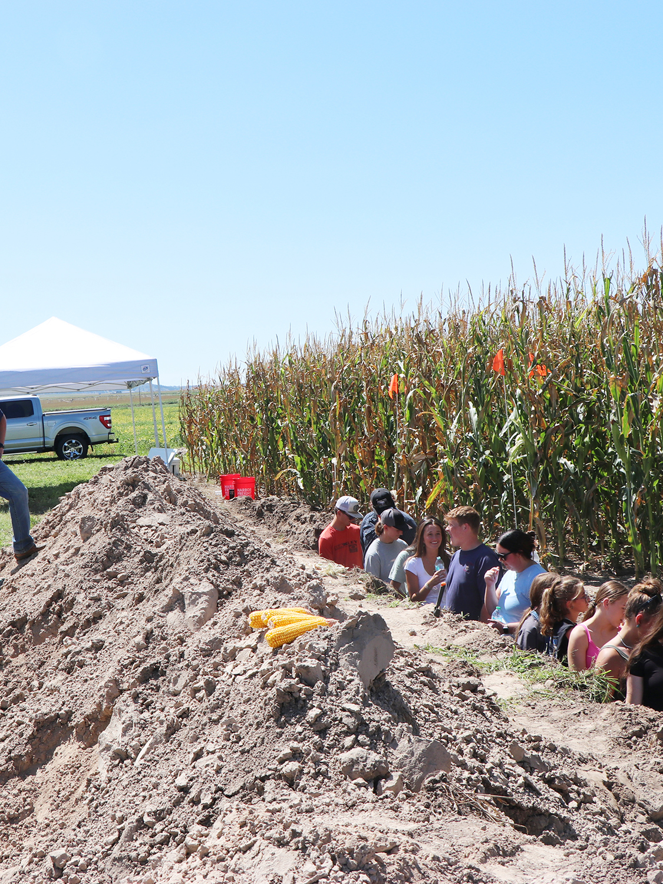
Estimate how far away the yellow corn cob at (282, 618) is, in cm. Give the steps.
Endpoints: (249, 620), (315, 616)
Actual size ≈ 27.5 cm
Size in the image = sqrt((315 - 249)^2 + (620 - 616)^2) = 66 px
Focal length ≈ 800 px
Depth = focal length * actual size / size in the image = 800 * 27.5 / 66 = 333.3 cm
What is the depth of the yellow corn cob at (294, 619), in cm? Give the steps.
Endpoints: (268, 626), (317, 616)
Actual size ≈ 19.9 cm
Size in the image = sqrt((317 - 268)^2 + (626 - 616)^2) = 50 px
Depth = focal length * actual size / size in the image = 800 * 19.9 / 50 = 318.4 cm
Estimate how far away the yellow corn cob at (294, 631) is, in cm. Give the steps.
Endpoints: (269, 645), (332, 619)
Actual size ≈ 25.7 cm
Size in the image = sqrt((332 - 269)^2 + (645 - 619)^2) = 68 px
Depth = focal length * actual size / size in the image = 800 * 25.7 / 68 = 302.4 cm
